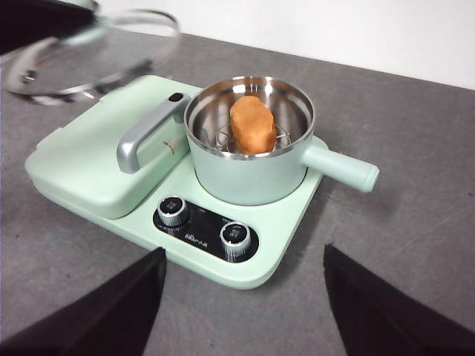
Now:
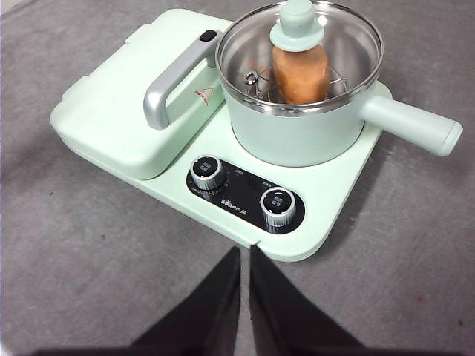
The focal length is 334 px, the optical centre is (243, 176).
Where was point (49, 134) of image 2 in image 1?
[18, 181]
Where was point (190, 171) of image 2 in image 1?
[157, 210]
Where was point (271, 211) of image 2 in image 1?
[229, 241]
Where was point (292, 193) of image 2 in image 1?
[248, 226]
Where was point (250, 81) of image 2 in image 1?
[211, 135]
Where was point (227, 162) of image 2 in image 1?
[190, 202]
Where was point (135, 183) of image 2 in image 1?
[104, 223]
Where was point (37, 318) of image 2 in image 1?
out of view
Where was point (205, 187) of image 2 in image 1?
[171, 223]
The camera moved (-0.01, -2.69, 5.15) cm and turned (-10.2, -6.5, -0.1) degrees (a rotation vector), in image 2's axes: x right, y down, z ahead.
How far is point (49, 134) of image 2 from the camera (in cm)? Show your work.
Same point in image 1: (18, 181)
Lens distortion: small
With the camera's turn undone = (18, 181) rotated by (10.2, 6.5, 0.1) degrees = (67, 122)
Shift in x = 67 - 49 = 18 px
Pixels from centre = 67 - 243 = -176 px
Depth = (focal length · move right - pixels from centre · move ahead) / shift = (334 · (-0.01) - (-176) · 5.15) / 18 = (-3.34 - (-906.4)) / 18 = 903.06 / 18 = 50.2 cm
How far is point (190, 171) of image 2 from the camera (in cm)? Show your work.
Same point in image 1: (157, 210)
Lens distortion: small
With the camera's turn undone = (157, 210) rotated by (10.2, 6.5, 0.1) degrees = (197, 150)
Shift in y = 150 - 171 = -21 px
Pixels from centre = 150 - 176 = -26 px
Depth = (focal length · move down - pixels from centre · move ahead) / shift = (334 · (-2.69) - (-26) · 5.15) / (-21) = (-898.46 - (-133.9)) / (-21) = -764.56 / (-21) = 36.4 cm
